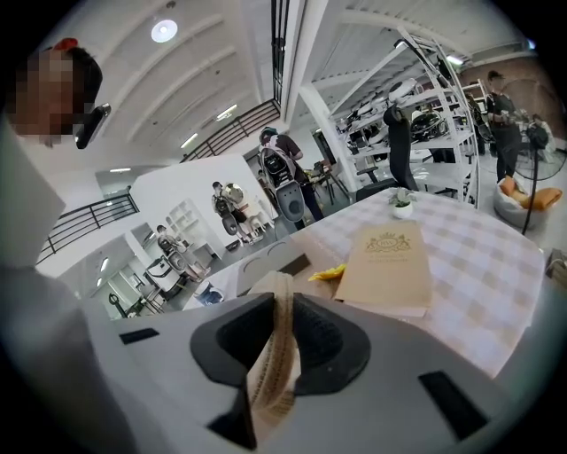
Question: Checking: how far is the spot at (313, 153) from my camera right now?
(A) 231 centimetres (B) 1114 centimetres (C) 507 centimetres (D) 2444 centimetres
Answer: C

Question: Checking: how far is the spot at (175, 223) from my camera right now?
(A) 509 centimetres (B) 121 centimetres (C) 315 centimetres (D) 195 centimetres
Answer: C

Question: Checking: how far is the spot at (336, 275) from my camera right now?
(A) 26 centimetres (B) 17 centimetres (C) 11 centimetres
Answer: A

